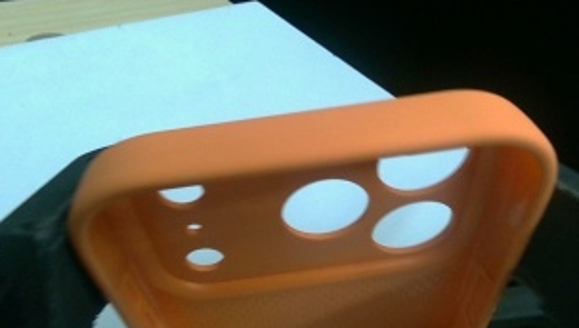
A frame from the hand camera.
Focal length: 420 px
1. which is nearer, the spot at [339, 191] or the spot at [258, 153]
The spot at [258, 153].
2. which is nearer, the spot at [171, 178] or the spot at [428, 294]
The spot at [171, 178].
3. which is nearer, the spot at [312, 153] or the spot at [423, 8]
The spot at [312, 153].
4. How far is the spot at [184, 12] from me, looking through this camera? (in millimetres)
459 mm.
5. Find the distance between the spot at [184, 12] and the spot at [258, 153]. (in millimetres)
449 mm.
